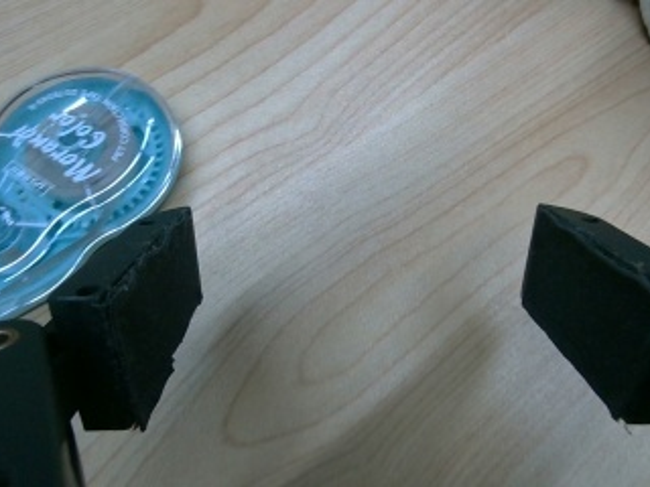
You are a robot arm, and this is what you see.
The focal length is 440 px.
- Please report the distance between the lens and the spot at pixel <569, 427>. (in inches)
- Estimated at 4.0 in.
- The spot at pixel <330, 197> from the spot at pixel <7, 313>, distance (inches)?
- Roughly 3.3 in.
- Give me the range from the camera to the spot at pixel <380, 175>. (in inches)
- It's about 5.0 in away.
- Which sits in front relative to the camera, the spot at pixel <492, 88> or the spot at pixel <492, 293>?
- The spot at pixel <492, 293> is in front.
- From the camera, how far is the spot at pixel <96, 110> (inches)?
- Approximately 4.6 in.
- Range to the spot at pixel <330, 197> (inches)?
- Somewhere near 4.9 in.
- Could you estimate how far the spot at pixel <7, 313> is from the camera (inches)?
- It's 4.2 in away.
